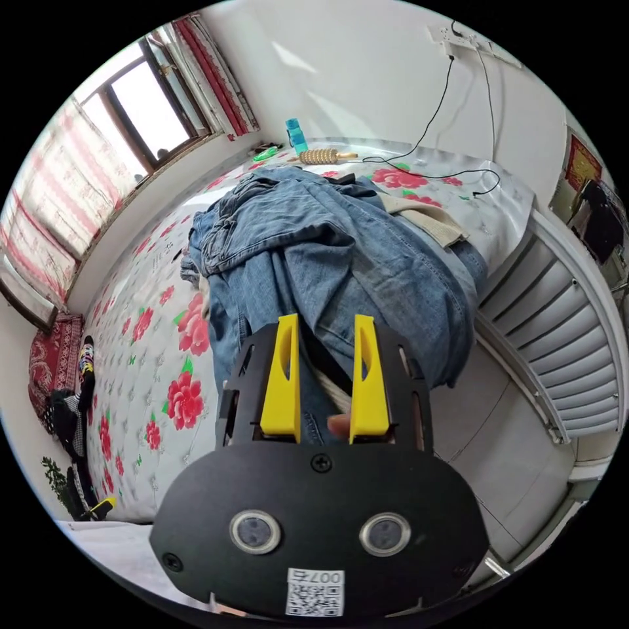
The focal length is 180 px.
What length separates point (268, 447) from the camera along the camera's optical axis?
0.160 ft

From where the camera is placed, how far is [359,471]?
0.042 meters

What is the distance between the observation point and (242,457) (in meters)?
0.045

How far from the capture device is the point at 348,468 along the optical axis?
43mm

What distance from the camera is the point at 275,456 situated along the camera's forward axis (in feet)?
0.152

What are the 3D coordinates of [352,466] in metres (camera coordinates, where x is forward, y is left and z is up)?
(0.043, -0.011, -0.042)

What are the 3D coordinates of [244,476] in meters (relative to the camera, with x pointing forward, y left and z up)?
(0.041, 0.021, -0.045)

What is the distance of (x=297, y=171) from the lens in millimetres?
431

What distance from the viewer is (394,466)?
0.042 meters

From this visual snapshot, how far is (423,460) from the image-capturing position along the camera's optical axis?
0.042 m

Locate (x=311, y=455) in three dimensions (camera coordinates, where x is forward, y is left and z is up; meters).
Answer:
(0.047, 0.001, -0.040)

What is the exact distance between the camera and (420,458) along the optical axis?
0.043 meters
